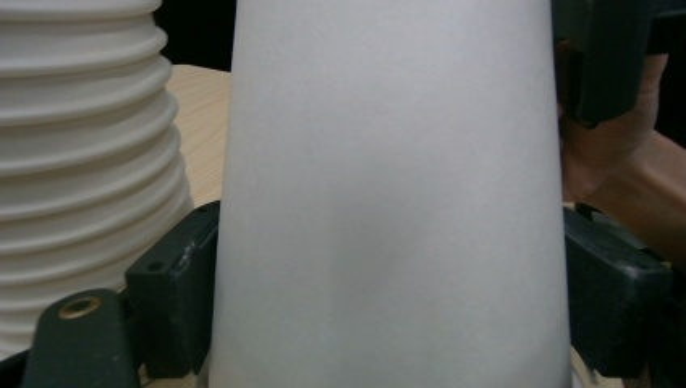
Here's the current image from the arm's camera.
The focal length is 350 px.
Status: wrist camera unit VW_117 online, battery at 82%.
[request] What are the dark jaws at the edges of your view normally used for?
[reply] Gripping and holding objects
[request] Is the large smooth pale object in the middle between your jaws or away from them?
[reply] It is between your jaws.
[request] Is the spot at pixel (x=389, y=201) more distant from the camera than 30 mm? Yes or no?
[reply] Yes.
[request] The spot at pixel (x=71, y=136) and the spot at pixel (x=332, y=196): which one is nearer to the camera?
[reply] The spot at pixel (x=332, y=196).
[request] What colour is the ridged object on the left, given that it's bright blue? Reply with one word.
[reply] White
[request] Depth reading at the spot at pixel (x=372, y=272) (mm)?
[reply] 55 mm.
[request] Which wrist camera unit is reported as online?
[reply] Unit VW_117
